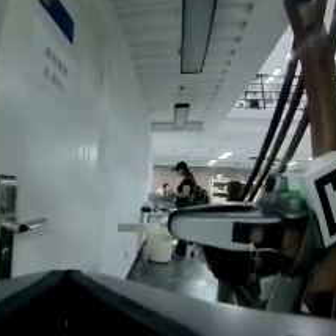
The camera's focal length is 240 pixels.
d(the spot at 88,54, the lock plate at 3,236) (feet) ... 3
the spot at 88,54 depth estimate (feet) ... 4
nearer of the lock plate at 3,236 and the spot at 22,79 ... lock plate at 3,236
